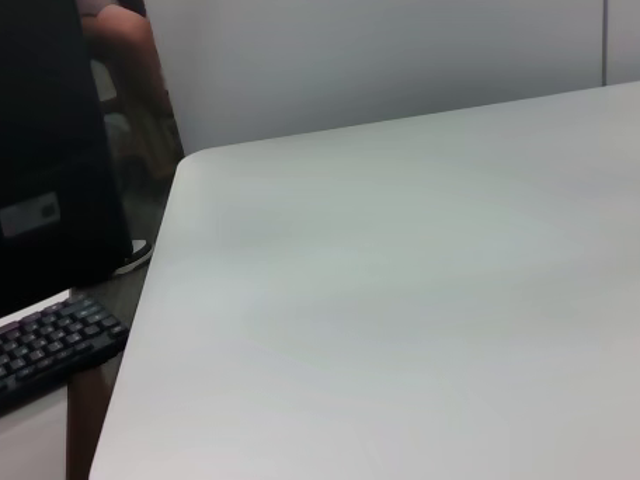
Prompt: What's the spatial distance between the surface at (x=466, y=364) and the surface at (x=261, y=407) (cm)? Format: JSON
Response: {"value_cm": 10.6}

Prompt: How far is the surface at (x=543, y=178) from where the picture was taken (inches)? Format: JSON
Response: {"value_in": 23.3}

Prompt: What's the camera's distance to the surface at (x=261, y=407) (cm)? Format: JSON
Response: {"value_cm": 43.2}

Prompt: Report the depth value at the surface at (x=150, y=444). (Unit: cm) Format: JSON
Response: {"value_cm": 42.3}

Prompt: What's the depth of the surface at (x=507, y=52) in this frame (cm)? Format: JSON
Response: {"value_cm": 74.3}

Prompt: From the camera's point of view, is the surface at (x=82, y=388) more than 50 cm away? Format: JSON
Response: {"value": true}

